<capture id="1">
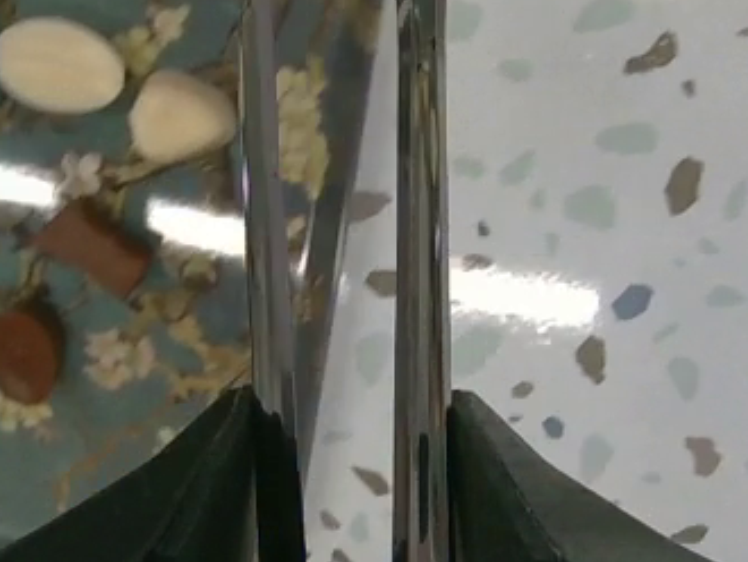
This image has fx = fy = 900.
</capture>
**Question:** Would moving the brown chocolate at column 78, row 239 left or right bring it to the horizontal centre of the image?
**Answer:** Right

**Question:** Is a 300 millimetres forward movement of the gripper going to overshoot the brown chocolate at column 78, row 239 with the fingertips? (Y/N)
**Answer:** Y

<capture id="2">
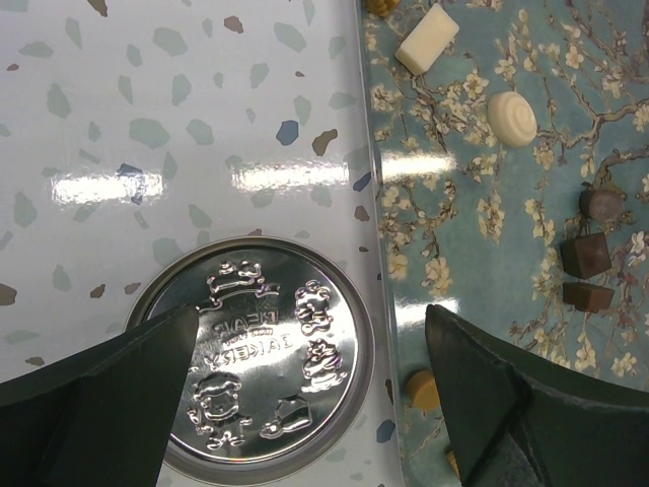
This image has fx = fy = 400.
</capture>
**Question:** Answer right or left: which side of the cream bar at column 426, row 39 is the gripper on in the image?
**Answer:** Left

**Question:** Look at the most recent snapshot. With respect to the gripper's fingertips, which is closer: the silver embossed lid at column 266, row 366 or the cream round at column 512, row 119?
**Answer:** The silver embossed lid

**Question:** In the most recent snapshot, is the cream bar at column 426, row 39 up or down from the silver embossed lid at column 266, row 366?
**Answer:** Up

